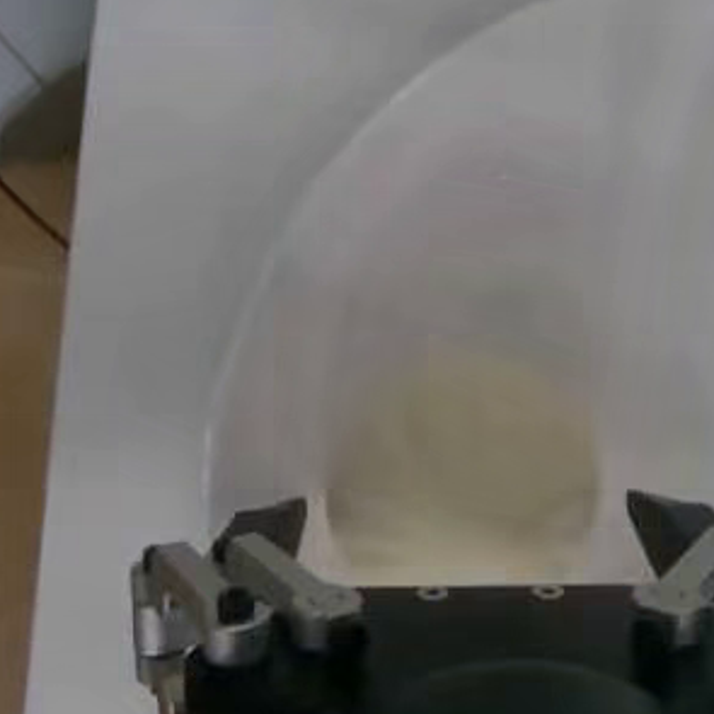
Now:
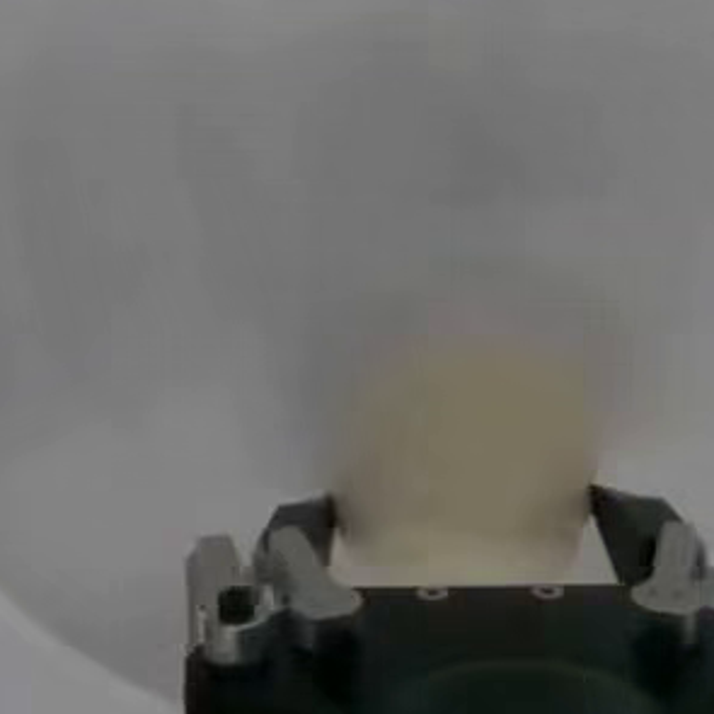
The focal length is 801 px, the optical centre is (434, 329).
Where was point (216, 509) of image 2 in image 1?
out of view
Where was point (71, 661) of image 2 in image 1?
out of view
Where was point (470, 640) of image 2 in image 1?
on the gripper
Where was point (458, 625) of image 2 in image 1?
on the gripper
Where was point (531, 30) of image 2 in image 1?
out of view
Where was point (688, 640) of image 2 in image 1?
on the gripper
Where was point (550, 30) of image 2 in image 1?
out of view
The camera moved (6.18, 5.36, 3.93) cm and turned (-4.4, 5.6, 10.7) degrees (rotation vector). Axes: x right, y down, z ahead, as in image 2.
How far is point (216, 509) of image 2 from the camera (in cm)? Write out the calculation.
Same point in image 1: out of view, so can't triangulate
Depth by eye ≈ 22.7 cm
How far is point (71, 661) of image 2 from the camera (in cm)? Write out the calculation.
Same point in image 1: out of view, so can't triangulate
Depth by eye ≈ 22.5 cm
